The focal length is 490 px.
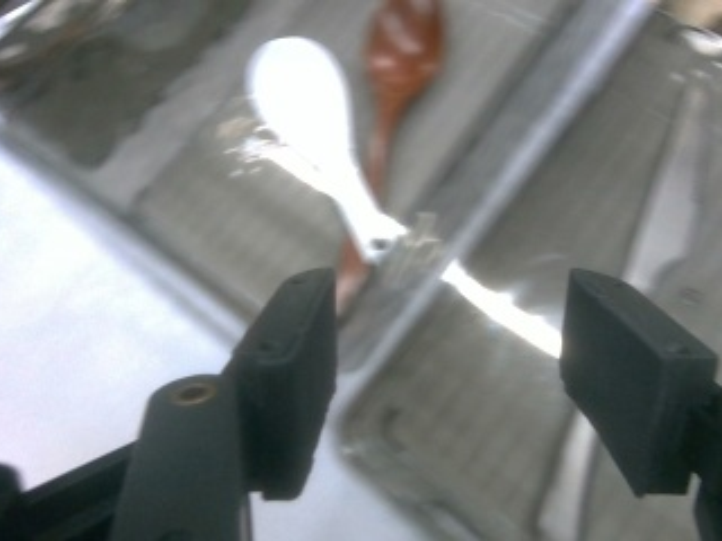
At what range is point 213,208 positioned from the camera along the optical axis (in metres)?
0.257

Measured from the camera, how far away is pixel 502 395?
0.671 feet

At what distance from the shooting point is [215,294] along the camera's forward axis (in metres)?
0.244

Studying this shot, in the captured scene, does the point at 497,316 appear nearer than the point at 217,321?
Yes

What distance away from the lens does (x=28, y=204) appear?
0.917 ft

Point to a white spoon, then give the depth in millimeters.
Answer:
(312, 102), 243 millimeters

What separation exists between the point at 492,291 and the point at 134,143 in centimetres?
20.8

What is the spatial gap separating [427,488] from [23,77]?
31.6 cm

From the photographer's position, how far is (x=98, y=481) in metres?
0.065

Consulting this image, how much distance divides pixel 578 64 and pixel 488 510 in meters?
0.219

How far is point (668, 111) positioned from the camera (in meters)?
0.227

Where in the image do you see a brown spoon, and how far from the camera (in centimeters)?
(402, 52), 24.0 centimeters

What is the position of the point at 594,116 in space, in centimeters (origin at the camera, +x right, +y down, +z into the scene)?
(11.6, -7.7, 23.3)

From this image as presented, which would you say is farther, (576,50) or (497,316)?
(576,50)

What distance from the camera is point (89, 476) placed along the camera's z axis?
0.064 m

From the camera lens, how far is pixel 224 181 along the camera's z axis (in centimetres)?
26.1

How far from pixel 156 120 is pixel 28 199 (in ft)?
0.264

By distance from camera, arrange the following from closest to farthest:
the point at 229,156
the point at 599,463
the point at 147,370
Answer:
the point at 599,463 < the point at 147,370 < the point at 229,156

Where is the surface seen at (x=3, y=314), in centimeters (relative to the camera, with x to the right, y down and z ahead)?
(-17.8, 2.2, 26.2)
